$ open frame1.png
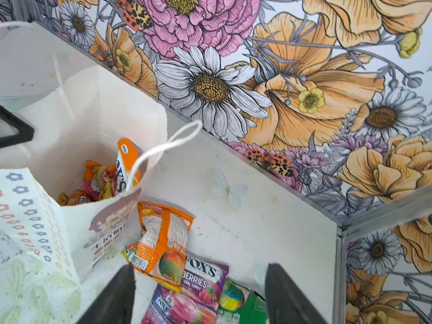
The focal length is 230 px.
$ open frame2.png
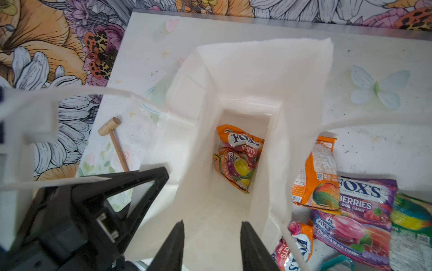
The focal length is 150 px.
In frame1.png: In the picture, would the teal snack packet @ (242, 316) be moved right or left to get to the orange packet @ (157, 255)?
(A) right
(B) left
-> (B) left
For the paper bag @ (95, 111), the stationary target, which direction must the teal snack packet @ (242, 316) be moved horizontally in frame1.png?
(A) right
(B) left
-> (B) left
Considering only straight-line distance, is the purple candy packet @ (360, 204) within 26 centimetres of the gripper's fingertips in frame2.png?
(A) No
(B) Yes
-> (A) No
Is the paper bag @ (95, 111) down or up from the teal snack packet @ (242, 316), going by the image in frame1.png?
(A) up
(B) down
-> (A) up
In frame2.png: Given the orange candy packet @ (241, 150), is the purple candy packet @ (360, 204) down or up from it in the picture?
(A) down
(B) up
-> (A) down
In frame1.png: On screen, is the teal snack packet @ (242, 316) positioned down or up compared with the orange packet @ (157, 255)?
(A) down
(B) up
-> (A) down
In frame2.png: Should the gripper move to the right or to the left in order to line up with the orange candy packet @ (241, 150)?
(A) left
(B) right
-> (B) right
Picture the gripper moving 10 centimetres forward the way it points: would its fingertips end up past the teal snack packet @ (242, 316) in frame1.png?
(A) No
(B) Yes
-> (A) No
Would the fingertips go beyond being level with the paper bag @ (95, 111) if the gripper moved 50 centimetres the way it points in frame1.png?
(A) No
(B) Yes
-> (B) Yes
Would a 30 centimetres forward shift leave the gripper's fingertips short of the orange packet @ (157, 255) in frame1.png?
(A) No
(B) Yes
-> (A) No
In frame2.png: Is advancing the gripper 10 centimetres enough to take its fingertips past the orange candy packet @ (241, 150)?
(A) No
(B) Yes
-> (A) No
